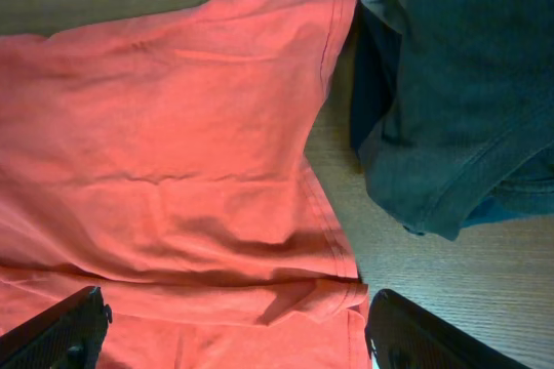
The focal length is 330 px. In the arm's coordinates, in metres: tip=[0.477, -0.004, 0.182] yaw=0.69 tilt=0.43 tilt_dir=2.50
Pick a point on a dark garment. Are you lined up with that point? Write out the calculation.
Dark garment: at (467, 113)
Spot straight below the gripper: (262, 222)
Offset right in the picture: about 0.123 m
Offset up in the picture: about 0.076 m
Picture right, in the arm's axes = (cos(yaw), sin(yaw)) = (cos(0.69), sin(0.69)) = (0.771, 0.637)
Picture up, in the arm's axes = (-sin(yaw), cos(yaw)) = (-0.637, 0.771)
Move = offset right * picture right + offset up * picture up = 0.123 * (0.771, 0.637) + 0.076 * (-0.637, 0.771) = (0.046, 0.137) m
Target = tip + move = (0.477, -0.004) + (0.046, 0.137) = (0.523, 0.133) m
Length of the move = sqrt(0.046^2 + 0.137^2) = 0.145 m
Lined up (within 0.02 m)? 0.145 >= 0.02, so no
